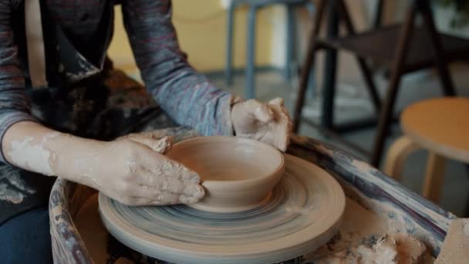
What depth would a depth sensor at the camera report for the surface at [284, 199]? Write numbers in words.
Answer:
eight hundred eighty-three millimetres
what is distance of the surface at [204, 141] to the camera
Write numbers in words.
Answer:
nine hundred twenty-six millimetres
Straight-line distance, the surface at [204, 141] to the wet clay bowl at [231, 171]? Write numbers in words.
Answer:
fifty millimetres
